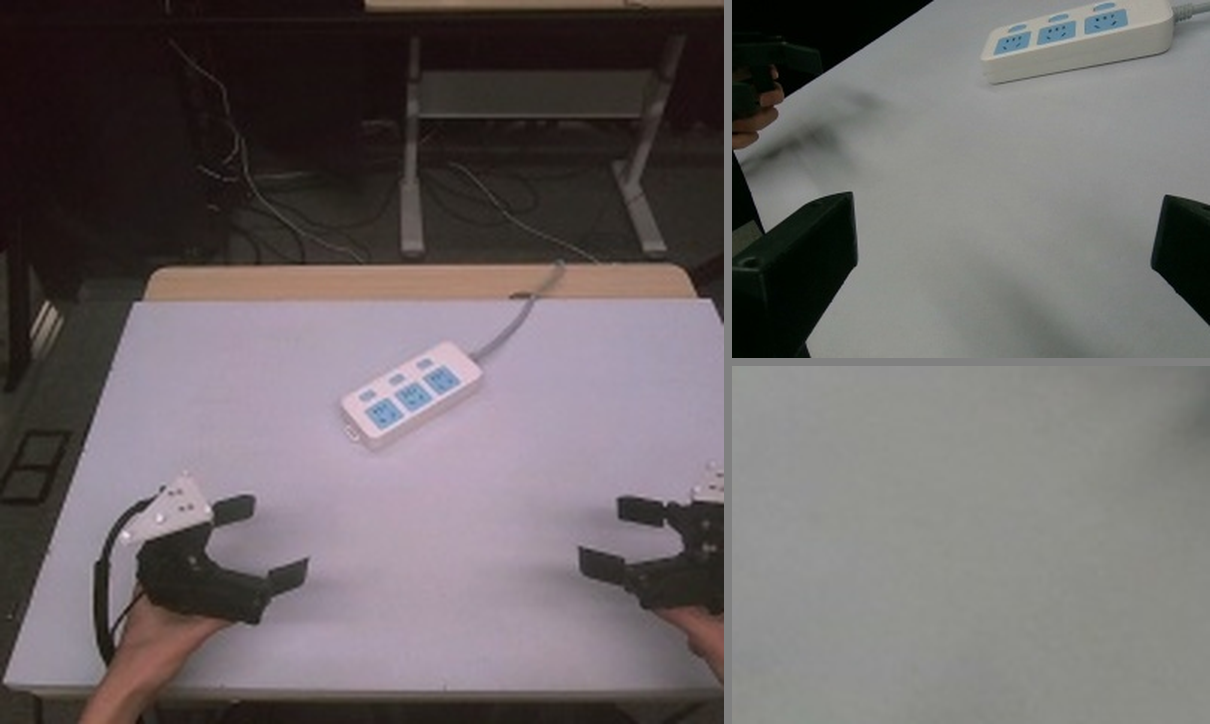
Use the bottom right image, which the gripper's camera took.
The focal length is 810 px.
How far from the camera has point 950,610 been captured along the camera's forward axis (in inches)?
8.88

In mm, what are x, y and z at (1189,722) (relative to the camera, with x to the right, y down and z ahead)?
(56, 46, 229)

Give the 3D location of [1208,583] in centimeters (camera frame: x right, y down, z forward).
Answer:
(7.3, 1.2, 27.7)

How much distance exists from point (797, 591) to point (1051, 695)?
0.071 metres

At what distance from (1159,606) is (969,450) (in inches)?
3.13

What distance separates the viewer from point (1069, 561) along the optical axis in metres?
0.260

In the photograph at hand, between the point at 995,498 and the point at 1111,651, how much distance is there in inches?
2.45

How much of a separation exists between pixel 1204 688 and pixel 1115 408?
0.446 feet

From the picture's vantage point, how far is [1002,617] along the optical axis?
231mm

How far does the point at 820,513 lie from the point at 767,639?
0.167 feet

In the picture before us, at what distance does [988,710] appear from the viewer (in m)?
0.206

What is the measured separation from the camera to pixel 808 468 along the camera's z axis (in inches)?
9.66

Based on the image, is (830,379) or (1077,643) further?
(830,379)

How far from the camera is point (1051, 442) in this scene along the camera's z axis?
0.305 metres

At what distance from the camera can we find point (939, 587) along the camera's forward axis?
0.230 metres

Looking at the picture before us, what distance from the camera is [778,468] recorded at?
0.240 m

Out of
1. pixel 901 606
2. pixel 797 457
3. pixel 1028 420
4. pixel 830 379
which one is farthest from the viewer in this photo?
pixel 1028 420

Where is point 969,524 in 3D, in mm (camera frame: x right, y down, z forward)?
(-2, -7, 255)

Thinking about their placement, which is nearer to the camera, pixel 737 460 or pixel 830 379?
pixel 737 460

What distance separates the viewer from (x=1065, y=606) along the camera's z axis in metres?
0.244

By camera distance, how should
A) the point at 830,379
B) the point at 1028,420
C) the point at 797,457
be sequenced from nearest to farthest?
the point at 797,457, the point at 830,379, the point at 1028,420

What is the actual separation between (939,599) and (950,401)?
0.326 ft

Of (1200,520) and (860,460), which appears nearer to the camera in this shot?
(860,460)
